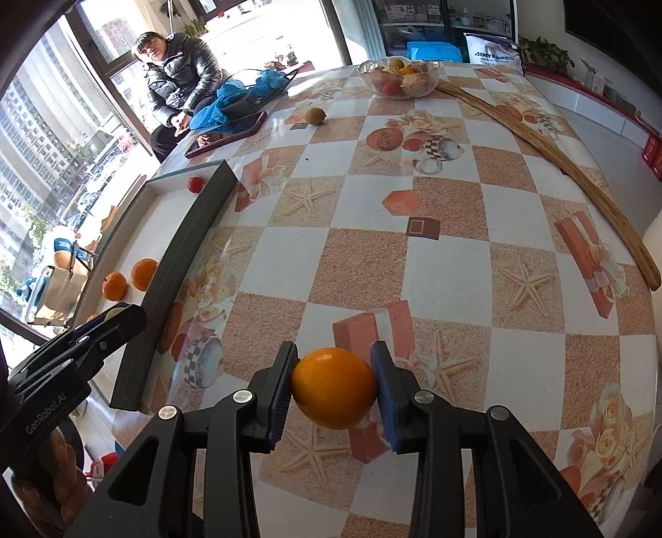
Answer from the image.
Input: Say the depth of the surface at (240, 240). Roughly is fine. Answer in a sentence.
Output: Along the camera's viewing axis, the surface at (240, 240) is 0.23m out.
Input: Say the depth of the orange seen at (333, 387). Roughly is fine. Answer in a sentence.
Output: Along the camera's viewing axis, the orange seen at (333, 387) is 0.09m out.
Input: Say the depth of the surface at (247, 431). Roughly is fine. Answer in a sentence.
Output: Along the camera's viewing axis, the surface at (247, 431) is 0.06m out.
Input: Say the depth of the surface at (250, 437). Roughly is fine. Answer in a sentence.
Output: Along the camera's viewing axis, the surface at (250, 437) is 0.06m out.
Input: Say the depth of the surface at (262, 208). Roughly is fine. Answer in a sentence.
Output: Along the camera's viewing axis, the surface at (262, 208) is 0.24m out.
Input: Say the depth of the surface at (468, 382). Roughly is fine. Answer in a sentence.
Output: Along the camera's viewing axis, the surface at (468, 382) is 0.13m out.
